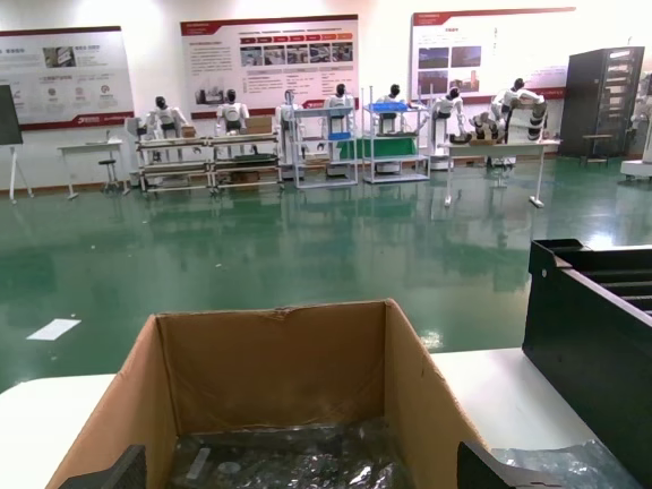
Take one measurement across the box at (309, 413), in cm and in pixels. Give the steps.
Real size: about 24.8 cm
Edge pixels: (99, 403), (469, 422)
Apparent size = sqrt((469 - 99)^2 + (422 - 403)^2) = 370 px
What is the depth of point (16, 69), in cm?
585.5
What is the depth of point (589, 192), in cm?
481.1
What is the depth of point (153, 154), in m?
6.148
